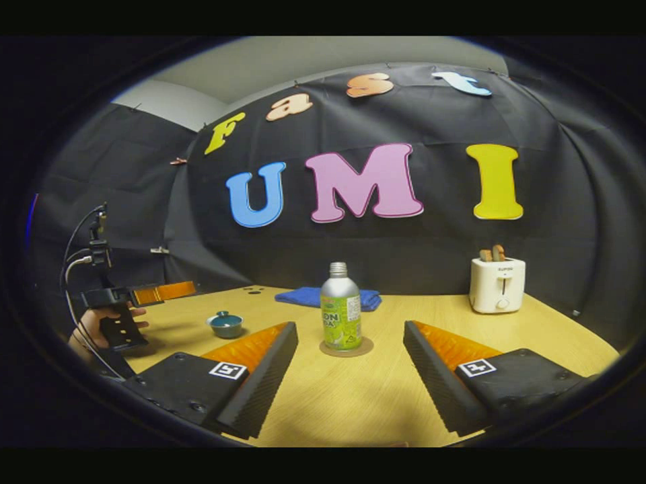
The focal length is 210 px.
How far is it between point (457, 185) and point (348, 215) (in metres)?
0.371

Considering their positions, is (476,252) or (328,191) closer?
(476,252)

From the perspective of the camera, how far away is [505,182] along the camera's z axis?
15.85 inches

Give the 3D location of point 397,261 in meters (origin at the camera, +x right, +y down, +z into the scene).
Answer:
(0.233, 0.069, 0.612)

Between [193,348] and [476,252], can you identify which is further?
[476,252]

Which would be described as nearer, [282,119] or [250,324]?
[250,324]

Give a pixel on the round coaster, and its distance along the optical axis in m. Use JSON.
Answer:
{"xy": [350, 353], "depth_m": 0.293}

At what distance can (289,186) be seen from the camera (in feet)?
2.381

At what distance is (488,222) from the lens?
461 mm

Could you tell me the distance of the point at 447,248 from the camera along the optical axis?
537 millimetres

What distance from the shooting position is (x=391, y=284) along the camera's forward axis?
0.629 meters

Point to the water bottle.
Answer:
(340, 307)

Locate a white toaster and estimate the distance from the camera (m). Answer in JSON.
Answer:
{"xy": [496, 284], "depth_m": 0.329}

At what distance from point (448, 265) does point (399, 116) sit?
600 mm

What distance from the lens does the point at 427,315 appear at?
42.1 cm

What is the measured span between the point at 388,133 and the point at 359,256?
48.8 centimetres

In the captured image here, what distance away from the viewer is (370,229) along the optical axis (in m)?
0.632

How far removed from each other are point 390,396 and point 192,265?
93.3 cm

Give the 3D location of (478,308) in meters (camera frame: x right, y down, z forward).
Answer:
(0.374, 0.176, 0.356)

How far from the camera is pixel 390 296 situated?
0.625 metres
